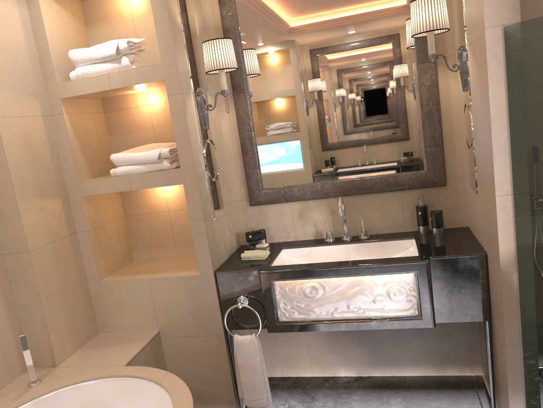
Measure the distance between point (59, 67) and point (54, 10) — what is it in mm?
300

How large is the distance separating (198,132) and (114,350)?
121cm

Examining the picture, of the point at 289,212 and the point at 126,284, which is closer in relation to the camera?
the point at 126,284

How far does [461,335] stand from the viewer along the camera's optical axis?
2.66m

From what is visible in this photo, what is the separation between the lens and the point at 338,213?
2.50 meters

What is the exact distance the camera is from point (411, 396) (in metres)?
2.58

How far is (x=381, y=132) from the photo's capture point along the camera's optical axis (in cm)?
259

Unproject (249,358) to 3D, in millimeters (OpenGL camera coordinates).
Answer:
(-113, -791, -2408)

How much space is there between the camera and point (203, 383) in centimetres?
261

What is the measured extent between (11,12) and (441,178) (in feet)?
7.70

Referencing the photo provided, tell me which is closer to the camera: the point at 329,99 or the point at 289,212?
the point at 329,99

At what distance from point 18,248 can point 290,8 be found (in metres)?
1.87

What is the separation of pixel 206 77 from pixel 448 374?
7.20 feet

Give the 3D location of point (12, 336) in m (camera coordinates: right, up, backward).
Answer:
(-1.26, -0.65, -2.29)

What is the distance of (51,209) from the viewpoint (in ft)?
7.97

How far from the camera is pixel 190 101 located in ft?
7.87

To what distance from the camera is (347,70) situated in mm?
2568

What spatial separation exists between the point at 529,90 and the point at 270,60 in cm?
261

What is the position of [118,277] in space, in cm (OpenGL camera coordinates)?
(-87, -41, -267)

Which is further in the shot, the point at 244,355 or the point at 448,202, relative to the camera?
the point at 448,202

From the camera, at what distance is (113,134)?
9.35ft

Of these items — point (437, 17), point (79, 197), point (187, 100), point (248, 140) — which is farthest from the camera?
point (248, 140)

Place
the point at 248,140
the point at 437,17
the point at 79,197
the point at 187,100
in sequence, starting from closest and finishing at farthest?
the point at 437,17 < the point at 187,100 < the point at 79,197 < the point at 248,140
